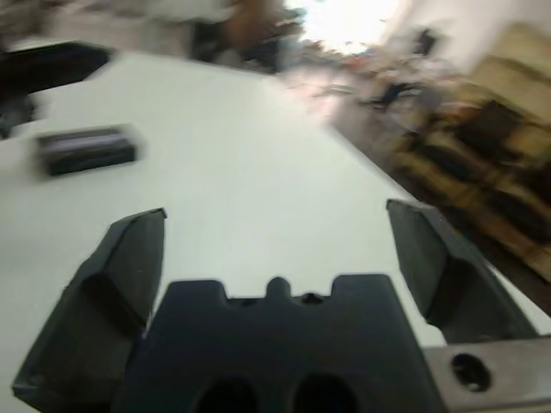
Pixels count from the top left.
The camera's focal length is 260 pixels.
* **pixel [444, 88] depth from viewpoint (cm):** 244.0
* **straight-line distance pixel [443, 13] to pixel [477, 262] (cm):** 444.3
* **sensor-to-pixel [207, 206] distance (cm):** 34.8
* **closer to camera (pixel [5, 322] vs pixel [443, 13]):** pixel [5, 322]
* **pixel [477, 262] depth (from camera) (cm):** 7.0
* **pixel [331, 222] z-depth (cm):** 41.6
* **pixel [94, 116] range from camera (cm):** 40.8
